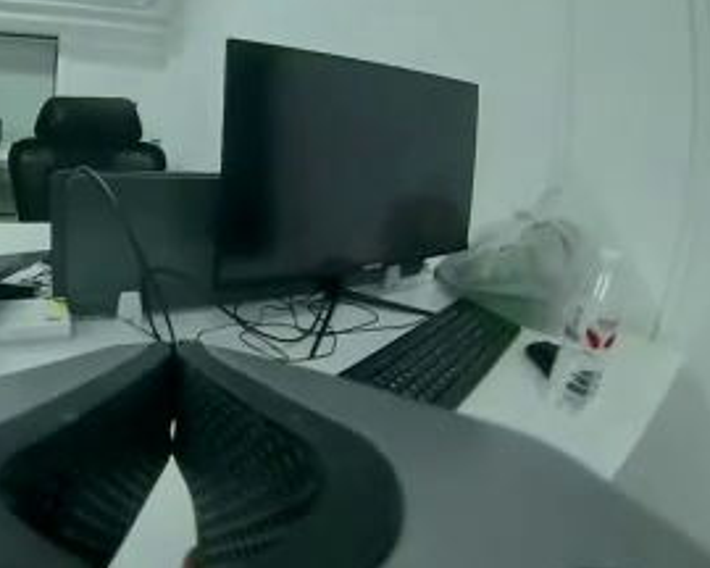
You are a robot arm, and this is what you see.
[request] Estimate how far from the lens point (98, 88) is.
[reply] 273.8 cm
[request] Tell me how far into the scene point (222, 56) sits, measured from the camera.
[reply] 218.3 cm
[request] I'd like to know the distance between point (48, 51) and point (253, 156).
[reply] 357.0 cm
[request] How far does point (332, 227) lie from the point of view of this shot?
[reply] 67.3 cm
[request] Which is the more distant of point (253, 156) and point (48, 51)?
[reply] point (48, 51)
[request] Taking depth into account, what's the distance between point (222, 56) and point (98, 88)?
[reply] 158.2 cm
